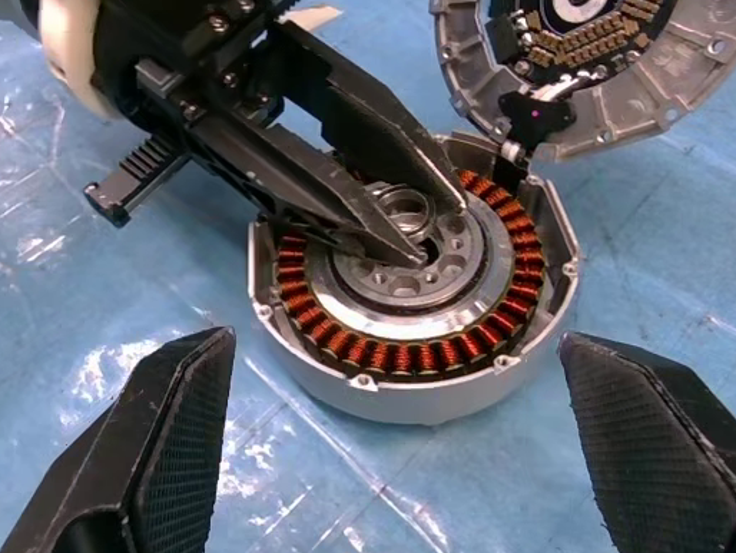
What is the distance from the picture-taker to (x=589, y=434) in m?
0.097

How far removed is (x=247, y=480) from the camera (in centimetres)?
15.6

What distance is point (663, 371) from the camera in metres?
0.081

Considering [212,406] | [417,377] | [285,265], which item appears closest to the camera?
[212,406]

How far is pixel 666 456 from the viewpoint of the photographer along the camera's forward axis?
0.242 feet

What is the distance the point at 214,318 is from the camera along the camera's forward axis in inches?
7.38

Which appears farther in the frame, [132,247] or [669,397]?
[132,247]

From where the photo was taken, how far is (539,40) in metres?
0.167

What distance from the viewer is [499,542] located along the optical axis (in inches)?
5.65

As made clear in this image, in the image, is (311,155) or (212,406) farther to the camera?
(311,155)

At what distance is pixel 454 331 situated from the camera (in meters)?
0.146

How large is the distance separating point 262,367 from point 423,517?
0.213 feet

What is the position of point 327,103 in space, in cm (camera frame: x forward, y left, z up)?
(16.7, 1.2, 5.1)

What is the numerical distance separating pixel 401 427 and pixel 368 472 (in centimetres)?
1.6

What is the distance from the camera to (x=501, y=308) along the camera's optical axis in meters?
0.151

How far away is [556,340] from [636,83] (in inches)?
2.74

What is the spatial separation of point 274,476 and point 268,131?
0.094 metres

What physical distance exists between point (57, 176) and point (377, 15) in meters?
0.171

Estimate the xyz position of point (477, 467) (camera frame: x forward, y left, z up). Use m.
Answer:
(0.155, -0.030, -0.052)

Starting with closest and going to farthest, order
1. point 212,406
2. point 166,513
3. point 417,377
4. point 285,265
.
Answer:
point 166,513, point 212,406, point 417,377, point 285,265

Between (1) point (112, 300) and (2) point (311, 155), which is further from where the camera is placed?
(1) point (112, 300)

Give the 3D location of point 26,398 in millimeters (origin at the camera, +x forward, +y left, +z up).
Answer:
(174, 109, -39)

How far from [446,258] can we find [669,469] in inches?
3.56
